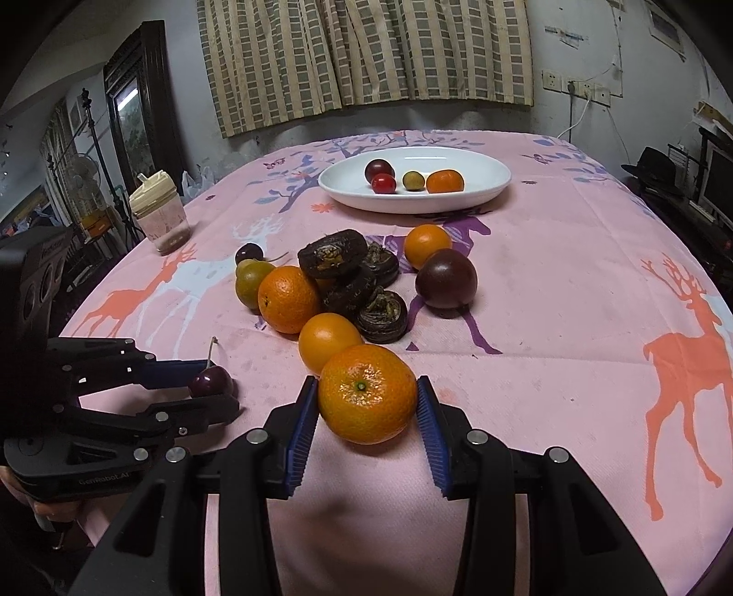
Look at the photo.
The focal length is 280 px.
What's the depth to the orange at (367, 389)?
0.104 m.
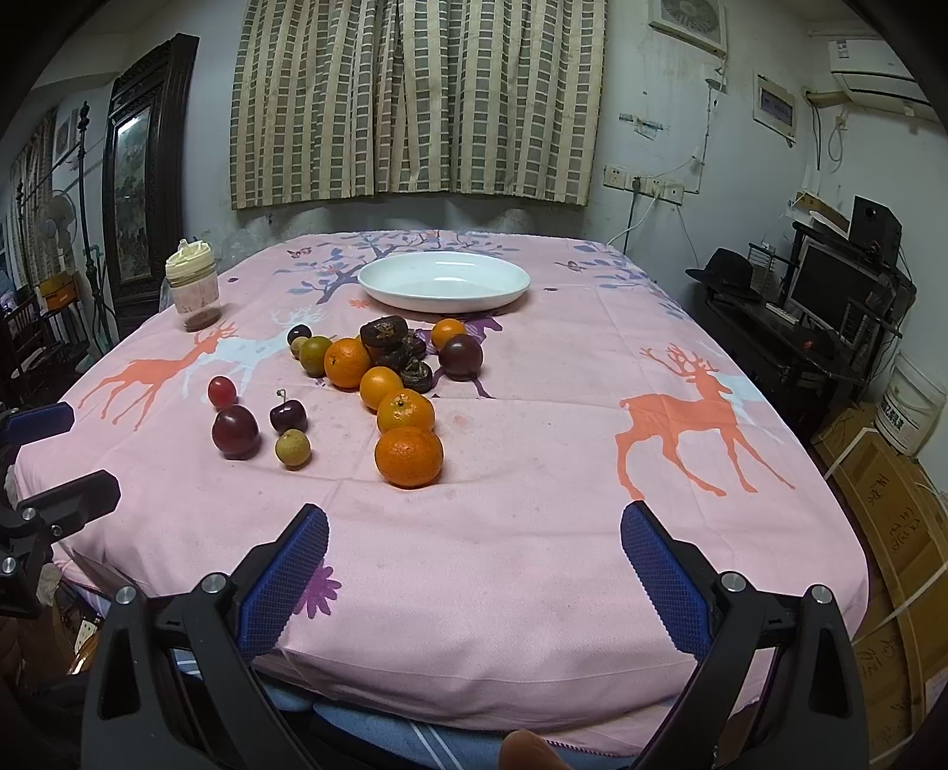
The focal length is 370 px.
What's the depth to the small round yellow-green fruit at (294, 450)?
0.230 m.
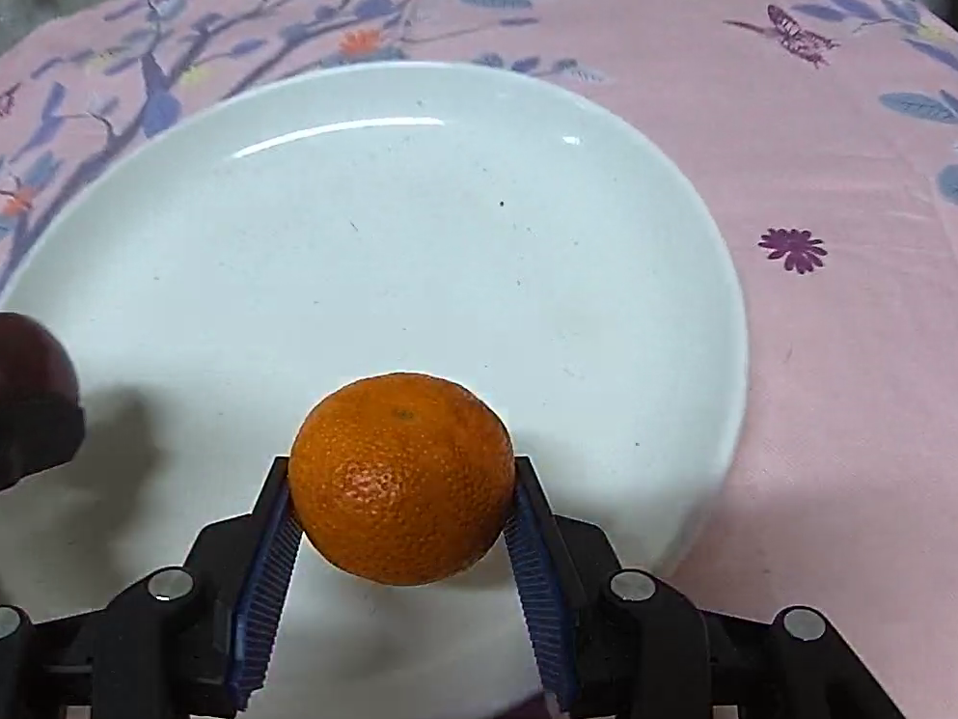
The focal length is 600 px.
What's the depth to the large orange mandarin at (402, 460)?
0.097 m.
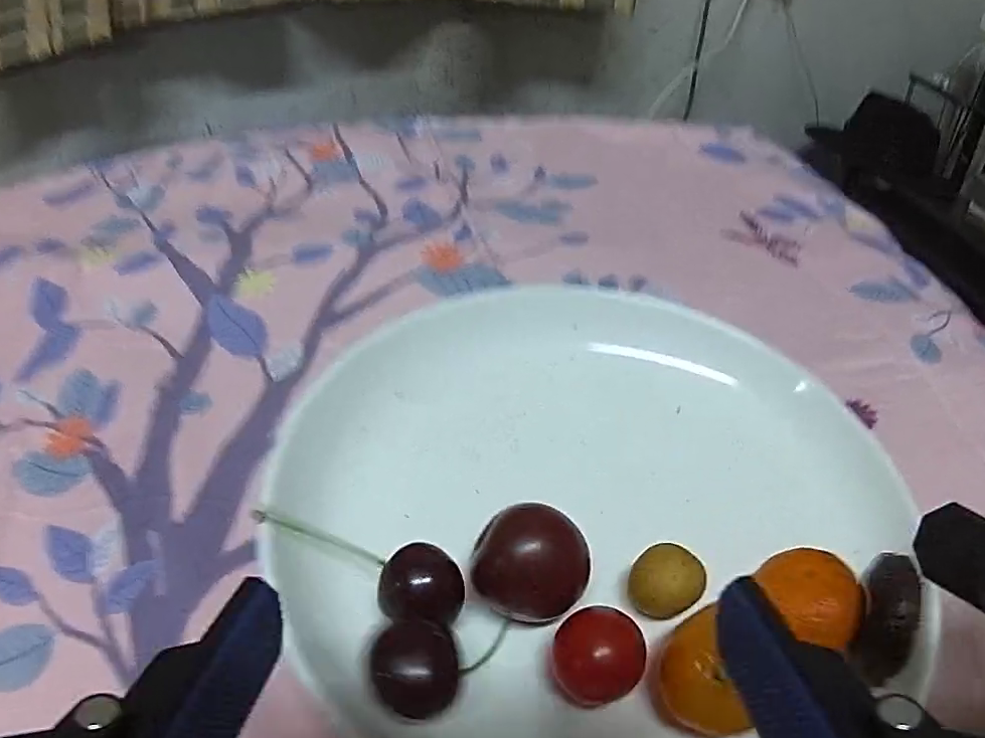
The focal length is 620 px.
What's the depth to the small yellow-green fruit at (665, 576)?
0.195 m.
